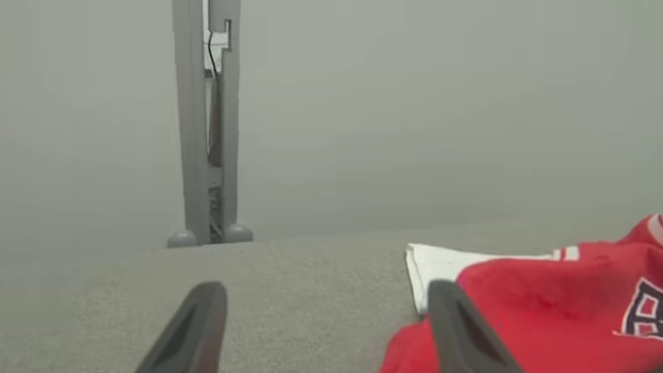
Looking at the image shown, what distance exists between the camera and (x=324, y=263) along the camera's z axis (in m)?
0.371

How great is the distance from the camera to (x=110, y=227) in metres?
0.626

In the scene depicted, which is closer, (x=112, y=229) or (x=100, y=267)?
(x=100, y=267)

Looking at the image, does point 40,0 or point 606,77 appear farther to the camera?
point 606,77

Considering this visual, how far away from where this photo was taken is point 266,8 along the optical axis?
1.972 ft

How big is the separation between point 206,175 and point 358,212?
0.223 m

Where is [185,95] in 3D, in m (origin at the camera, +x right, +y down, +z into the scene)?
(-0.169, -0.104, 0.603)

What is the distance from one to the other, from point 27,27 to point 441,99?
0.491m

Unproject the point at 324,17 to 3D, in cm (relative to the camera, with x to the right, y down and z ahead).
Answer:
(-0.8, -19.6, 62.3)

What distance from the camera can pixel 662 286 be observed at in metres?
0.271

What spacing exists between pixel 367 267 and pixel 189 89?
1.139 feet

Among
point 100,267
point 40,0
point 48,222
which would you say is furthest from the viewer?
point 48,222

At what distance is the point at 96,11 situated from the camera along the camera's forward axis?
541 mm

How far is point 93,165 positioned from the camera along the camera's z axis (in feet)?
1.944

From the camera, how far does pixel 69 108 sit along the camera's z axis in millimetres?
563

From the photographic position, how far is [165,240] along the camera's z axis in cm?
65.4

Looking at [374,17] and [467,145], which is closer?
[374,17]

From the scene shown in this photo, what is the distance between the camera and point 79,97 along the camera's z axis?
0.563 metres

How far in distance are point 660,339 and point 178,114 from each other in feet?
1.728

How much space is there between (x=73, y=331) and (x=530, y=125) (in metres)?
0.686

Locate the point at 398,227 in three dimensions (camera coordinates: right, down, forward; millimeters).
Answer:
(102, 63, 770)

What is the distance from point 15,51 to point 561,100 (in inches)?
27.66

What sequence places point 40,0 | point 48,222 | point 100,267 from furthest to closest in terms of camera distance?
point 48,222, point 40,0, point 100,267
